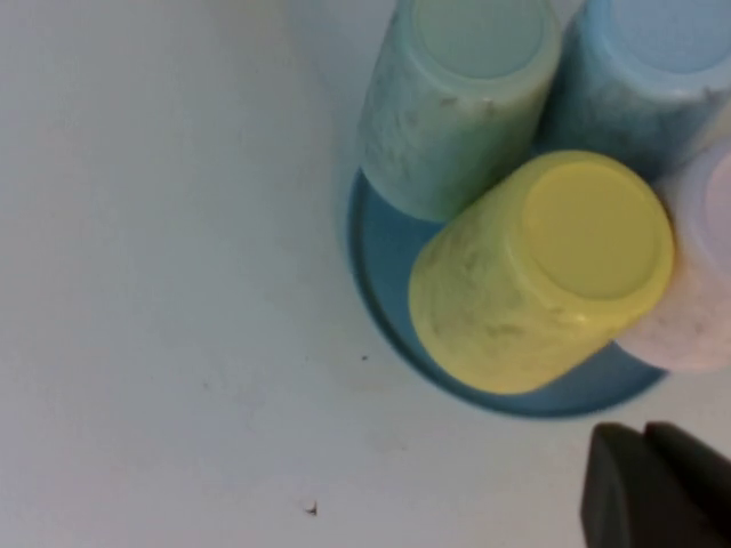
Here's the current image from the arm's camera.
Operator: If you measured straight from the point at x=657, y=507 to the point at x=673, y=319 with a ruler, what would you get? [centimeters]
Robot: 18 cm.
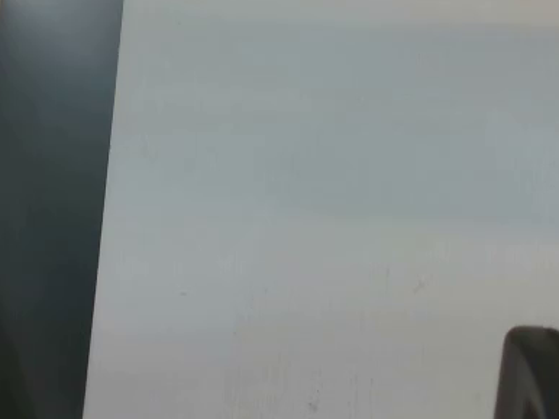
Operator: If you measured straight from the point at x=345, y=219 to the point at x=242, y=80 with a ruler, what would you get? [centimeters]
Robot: 11 cm.
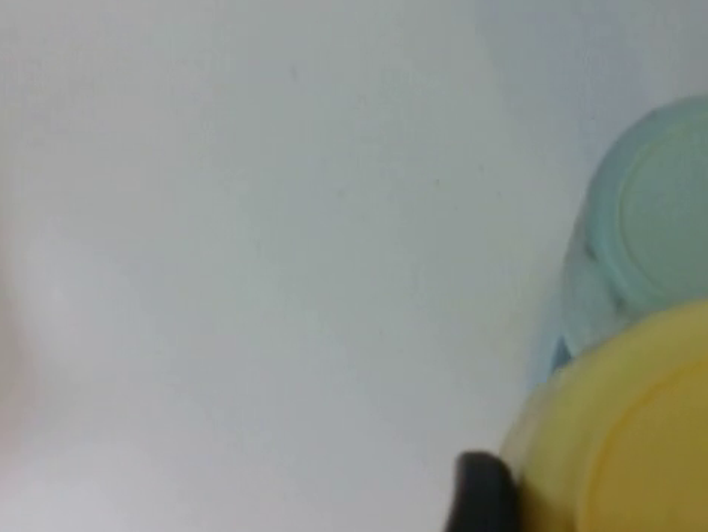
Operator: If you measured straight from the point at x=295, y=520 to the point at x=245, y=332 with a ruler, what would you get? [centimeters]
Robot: 8 cm.
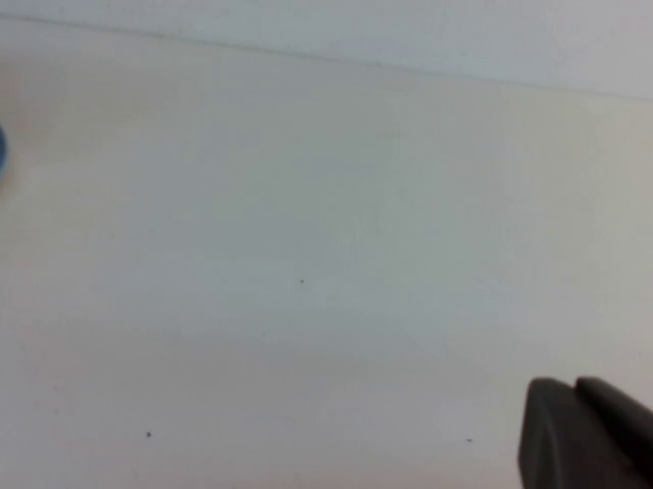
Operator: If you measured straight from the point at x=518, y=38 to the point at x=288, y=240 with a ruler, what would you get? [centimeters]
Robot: 33 cm.
